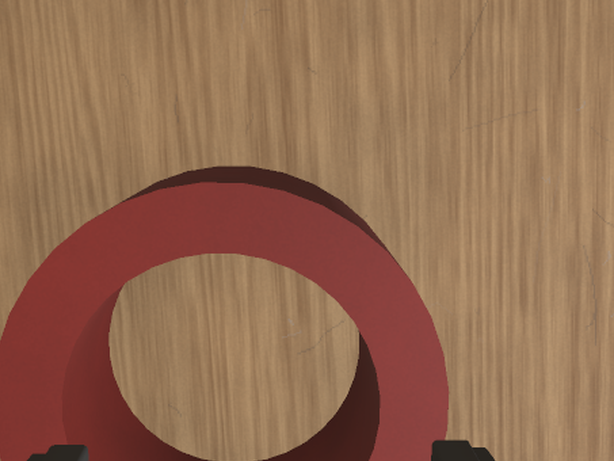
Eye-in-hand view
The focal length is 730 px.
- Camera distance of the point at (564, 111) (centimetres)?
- 21.5 cm.
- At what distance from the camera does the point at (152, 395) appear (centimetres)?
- 22.6 cm or so.
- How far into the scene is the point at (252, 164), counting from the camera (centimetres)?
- The depth is 21.5 cm.
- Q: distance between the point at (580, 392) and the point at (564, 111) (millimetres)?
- Roughly 87 mm in a straight line.
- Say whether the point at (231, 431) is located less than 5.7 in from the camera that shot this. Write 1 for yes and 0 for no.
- 0
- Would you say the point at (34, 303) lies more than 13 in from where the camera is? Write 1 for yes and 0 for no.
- 0
